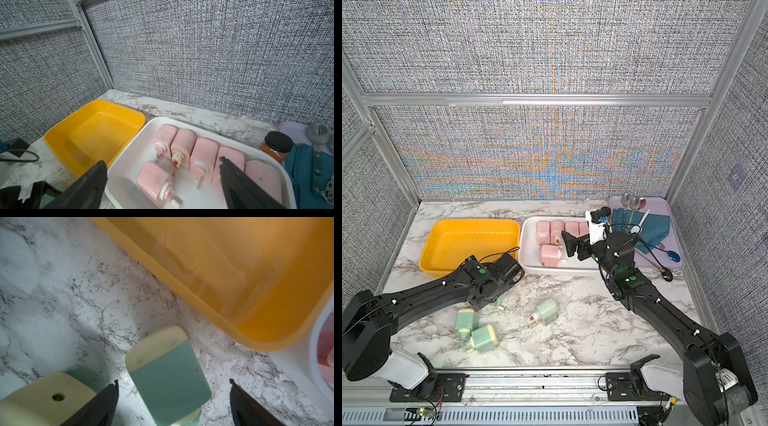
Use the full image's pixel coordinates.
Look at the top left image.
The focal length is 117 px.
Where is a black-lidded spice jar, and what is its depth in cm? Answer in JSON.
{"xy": [276, 144], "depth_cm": 24.6}
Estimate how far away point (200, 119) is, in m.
0.485
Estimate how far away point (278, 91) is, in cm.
39.0
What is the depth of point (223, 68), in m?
0.446
